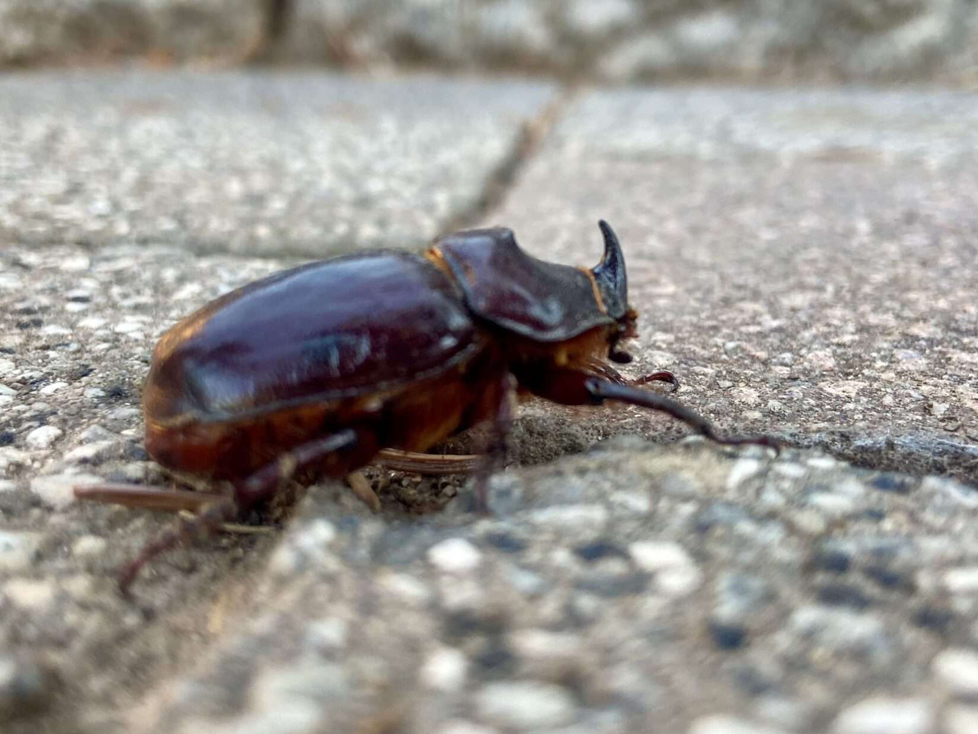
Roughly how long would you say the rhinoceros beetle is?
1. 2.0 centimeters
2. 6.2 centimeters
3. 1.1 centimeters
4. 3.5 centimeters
4

